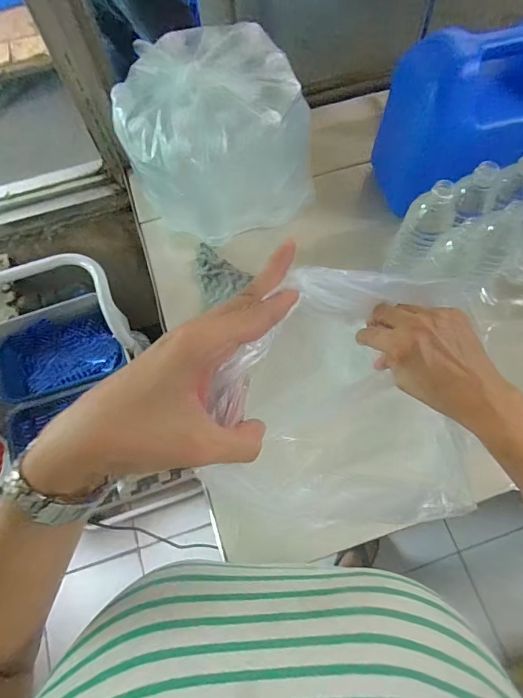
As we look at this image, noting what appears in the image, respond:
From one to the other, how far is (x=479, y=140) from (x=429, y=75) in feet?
0.38

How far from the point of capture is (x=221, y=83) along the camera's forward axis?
0.57m

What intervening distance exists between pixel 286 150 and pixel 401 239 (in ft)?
0.71

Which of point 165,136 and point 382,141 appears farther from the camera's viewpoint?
point 382,141

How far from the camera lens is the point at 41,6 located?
21.26 inches

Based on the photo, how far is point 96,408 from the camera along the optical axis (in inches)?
7.91

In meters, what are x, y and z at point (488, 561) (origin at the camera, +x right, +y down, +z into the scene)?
(0.700, 0.657, 1.298)

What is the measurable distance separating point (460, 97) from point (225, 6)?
1.312 feet

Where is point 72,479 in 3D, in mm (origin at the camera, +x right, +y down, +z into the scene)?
(-93, 64, 207)

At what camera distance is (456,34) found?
548mm

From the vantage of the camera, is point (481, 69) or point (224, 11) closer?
point (481, 69)

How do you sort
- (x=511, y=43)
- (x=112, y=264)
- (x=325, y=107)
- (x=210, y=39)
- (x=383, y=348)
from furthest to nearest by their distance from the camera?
(x=112, y=264)
(x=325, y=107)
(x=210, y=39)
(x=511, y=43)
(x=383, y=348)

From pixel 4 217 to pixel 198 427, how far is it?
840 mm

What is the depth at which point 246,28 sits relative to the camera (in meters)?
0.61

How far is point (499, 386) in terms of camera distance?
32.0cm

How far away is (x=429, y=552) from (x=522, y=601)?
0.883ft

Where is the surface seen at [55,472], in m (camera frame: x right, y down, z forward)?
(-0.099, 0.059, 0.202)

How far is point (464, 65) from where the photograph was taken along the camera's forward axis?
52.7 centimetres

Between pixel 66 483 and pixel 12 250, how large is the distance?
865mm

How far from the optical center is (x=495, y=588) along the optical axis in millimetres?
1272

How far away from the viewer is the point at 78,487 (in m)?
0.21

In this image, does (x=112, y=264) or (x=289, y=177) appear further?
(x=112, y=264)

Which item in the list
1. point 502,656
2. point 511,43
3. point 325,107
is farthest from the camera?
point 502,656
